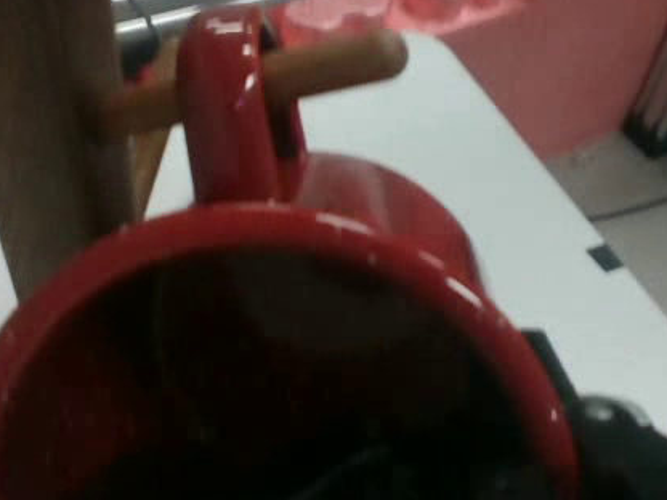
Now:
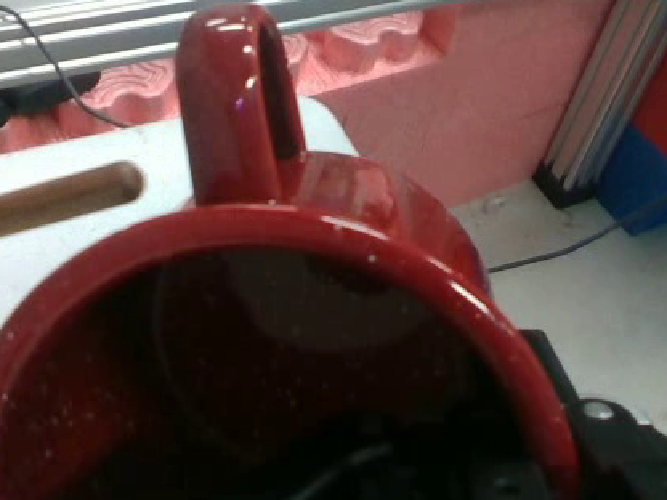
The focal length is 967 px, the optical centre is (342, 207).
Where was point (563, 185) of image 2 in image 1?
[656, 133]
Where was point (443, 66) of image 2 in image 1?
[531, 11]
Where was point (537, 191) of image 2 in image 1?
[629, 141]
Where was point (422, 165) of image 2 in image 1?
[509, 118]
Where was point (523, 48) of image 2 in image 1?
out of view
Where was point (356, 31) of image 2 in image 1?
out of view
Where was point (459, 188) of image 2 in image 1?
[547, 141]
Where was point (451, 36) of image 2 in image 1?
out of view
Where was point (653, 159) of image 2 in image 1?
out of view
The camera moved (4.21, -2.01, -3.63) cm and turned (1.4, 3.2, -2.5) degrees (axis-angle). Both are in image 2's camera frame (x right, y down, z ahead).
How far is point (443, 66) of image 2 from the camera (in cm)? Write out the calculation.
Same point in image 1: (531, 11)
Lens distortion: small
Corrected for the turn = (531, 11) rotated by (-1.4, -3.2, 2.5) degrees = (482, 44)
Parallax in x = 482 − 443 = 39 px
Pixels from centre = 482 − 342 = 140 px
Depth = (focal length × move right − pixels from centre × move ahead) ÷ parallax = (967 × 4.21 − 140 × (-3.63)) ÷ 39 = (4071.07 − (-508.2)) ÷ 39 = 4579.27 ÷ 39 = 117.4 cm
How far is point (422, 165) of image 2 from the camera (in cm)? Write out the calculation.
Same point in image 1: (509, 118)
Lens distortion: small
Corrected for the turn = (509, 118) rotated by (-1.4, -3.2, 2.5) degrees = (457, 149)
Parallax in x = 457 − 422 = 35 px
Pixels from centre = 457 − 342 = 115 px
Depth = (focal length × move right − pixels from centre × move ahead) ÷ parallax = (967 × 4.21 − 115 × (-3.63)) ÷ 35 = (4071.07 − (-417.45)) ÷ 35 = 4488.52 ÷ 35 = 128.2 cm
